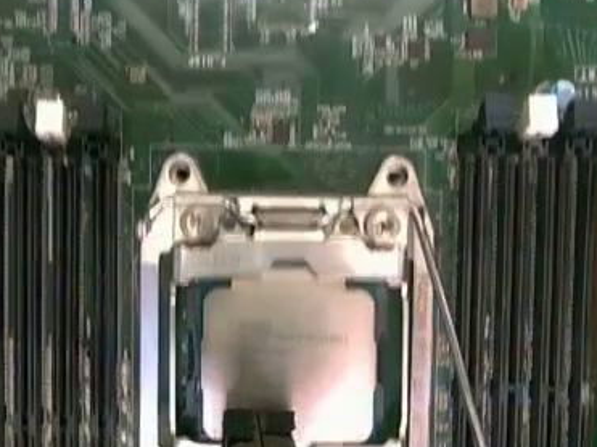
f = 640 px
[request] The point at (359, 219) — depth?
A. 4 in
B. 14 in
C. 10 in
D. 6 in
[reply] D.
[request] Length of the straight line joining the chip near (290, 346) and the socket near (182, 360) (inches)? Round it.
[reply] 1 in
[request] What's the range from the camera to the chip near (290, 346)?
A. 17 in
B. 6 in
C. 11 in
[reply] B.
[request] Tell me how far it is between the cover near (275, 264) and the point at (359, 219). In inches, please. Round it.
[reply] 1 in
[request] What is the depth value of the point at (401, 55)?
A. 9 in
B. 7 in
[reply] B.
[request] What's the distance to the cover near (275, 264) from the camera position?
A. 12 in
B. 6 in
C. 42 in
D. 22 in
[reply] B.
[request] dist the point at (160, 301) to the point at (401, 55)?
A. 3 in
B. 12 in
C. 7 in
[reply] A.
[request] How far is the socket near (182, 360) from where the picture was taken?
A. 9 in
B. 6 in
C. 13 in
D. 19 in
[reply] B.
